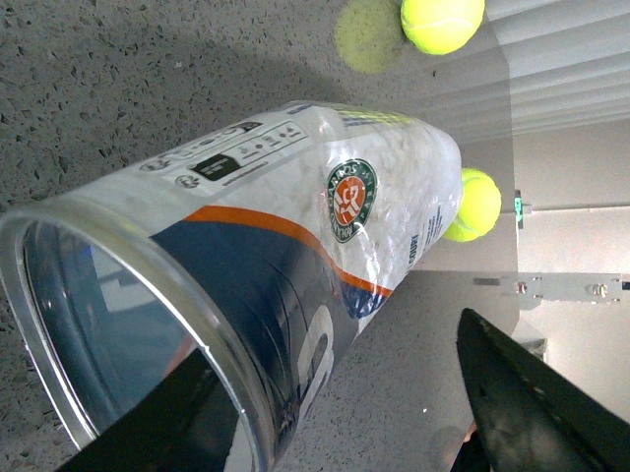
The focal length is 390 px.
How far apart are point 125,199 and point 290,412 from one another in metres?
0.055

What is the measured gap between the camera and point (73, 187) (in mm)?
112

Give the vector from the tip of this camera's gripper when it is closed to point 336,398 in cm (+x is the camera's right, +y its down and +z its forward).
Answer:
(0.4, 7.3, 13.4)

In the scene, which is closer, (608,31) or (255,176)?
(255,176)

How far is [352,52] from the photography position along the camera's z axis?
0.881 feet

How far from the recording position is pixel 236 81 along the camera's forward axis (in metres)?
0.171

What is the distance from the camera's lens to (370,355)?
0.916 feet

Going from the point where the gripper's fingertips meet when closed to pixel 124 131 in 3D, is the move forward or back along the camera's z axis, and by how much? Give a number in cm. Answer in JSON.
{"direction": "forward", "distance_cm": 2.4}

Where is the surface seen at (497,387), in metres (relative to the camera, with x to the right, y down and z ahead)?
(0.039, 0.031, 0.082)

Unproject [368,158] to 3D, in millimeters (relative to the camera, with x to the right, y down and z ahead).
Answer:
(19, -29, 139)

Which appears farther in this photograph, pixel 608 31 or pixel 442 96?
pixel 608 31

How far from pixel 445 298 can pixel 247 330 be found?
1.361 feet

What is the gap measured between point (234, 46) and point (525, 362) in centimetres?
16.2

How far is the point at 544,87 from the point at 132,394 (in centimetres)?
120.4

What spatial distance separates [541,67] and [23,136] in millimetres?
1087

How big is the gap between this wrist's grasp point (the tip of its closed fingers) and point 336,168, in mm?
48

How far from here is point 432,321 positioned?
411mm

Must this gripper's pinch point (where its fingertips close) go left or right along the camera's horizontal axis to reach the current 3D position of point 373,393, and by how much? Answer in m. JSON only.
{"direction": "right", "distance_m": 0.034}

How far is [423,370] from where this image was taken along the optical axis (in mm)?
383

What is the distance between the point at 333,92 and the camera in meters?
0.244

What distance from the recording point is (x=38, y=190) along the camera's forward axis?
105 millimetres

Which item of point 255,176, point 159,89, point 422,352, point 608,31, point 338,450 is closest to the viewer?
point 255,176

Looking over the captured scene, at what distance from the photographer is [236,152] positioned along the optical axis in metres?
0.100

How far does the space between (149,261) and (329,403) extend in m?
0.189

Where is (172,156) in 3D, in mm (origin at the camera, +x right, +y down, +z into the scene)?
(-35, -21, 95)

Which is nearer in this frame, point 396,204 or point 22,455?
point 22,455

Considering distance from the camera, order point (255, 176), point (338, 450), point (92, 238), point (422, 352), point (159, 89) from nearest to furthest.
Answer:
1. point (92, 238)
2. point (255, 176)
3. point (159, 89)
4. point (338, 450)
5. point (422, 352)
